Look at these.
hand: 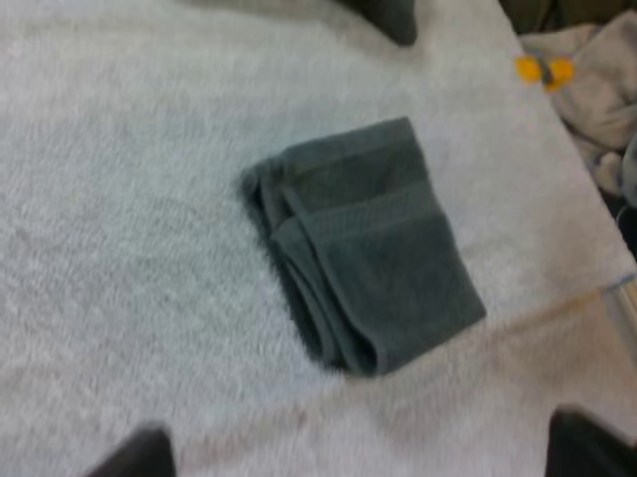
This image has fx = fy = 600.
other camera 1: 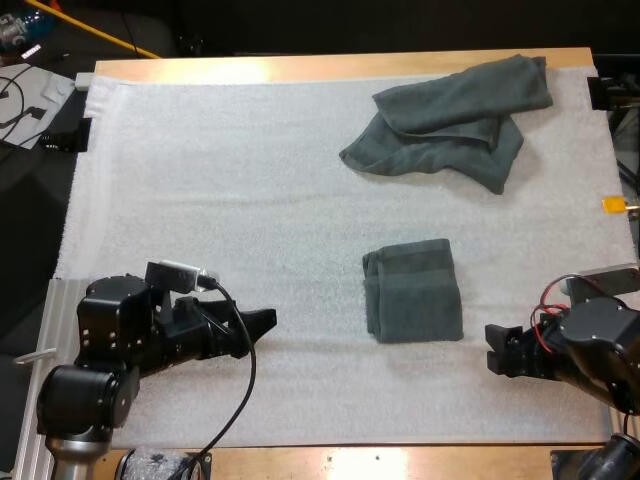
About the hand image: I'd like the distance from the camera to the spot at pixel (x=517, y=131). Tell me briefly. 58.4 centimetres from the camera.
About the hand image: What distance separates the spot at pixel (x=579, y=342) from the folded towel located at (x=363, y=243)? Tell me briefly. About 22.7 centimetres, straight-line.
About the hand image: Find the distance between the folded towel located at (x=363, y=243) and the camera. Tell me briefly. Approximately 38.2 centimetres.
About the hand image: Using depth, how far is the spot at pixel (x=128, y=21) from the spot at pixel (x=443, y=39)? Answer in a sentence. It's about 31.3 centimetres.
